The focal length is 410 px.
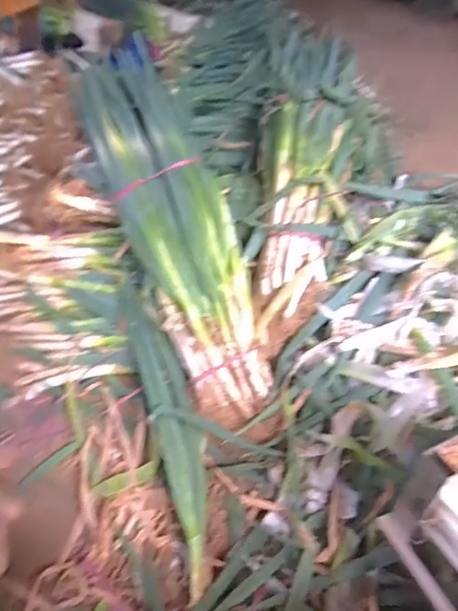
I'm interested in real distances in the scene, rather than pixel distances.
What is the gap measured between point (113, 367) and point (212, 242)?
1.333ft

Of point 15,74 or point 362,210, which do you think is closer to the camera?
point 362,210

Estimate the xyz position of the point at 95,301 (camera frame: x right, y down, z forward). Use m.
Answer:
(-0.375, -0.010, 1.152)

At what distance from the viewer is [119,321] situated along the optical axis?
1.06m

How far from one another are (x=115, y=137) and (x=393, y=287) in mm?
783

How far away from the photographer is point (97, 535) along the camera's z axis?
790 mm

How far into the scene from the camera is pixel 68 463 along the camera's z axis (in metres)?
0.89

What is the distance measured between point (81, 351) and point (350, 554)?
0.75 meters

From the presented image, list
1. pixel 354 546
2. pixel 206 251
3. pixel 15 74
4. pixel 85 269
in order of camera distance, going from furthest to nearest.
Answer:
pixel 15 74
pixel 85 269
pixel 206 251
pixel 354 546

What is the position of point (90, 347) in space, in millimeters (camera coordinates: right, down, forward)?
(-359, 109, 1066)

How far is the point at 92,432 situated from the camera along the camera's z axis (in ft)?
3.09

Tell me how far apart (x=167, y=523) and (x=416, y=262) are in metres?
0.81

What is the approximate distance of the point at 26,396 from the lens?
3.309 ft

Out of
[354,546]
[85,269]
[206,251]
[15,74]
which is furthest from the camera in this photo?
[15,74]

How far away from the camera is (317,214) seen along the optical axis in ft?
3.49

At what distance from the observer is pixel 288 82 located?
47.11 inches

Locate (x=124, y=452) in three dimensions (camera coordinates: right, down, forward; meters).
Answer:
(-0.229, 0.322, 0.900)

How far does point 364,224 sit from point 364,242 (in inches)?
2.19

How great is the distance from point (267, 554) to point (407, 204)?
0.98 m

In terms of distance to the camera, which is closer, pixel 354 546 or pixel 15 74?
pixel 354 546

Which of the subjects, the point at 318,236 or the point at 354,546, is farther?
the point at 318,236

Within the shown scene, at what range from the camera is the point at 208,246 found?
0.99 metres

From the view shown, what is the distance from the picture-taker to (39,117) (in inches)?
72.70
